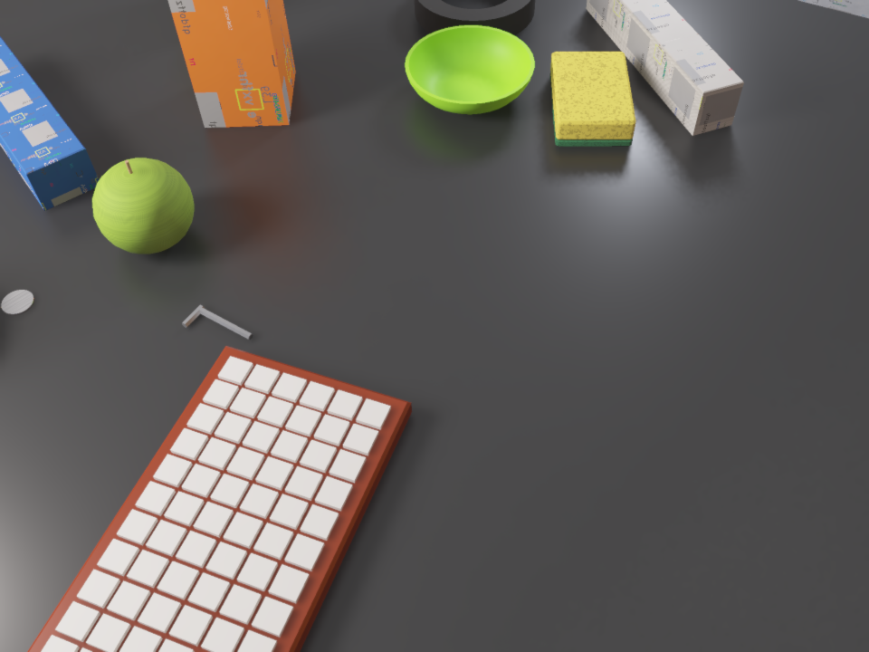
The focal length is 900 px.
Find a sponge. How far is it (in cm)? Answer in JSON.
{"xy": [591, 99], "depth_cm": 71.2}
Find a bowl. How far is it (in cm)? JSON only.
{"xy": [469, 69], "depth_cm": 77.4}
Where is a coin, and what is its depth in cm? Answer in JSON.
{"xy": [17, 302], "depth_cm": 62.7}
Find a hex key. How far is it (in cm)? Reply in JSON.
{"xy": [216, 319], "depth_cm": 61.1}
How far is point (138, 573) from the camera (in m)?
0.49
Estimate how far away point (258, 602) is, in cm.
47.7
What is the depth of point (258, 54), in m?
0.69
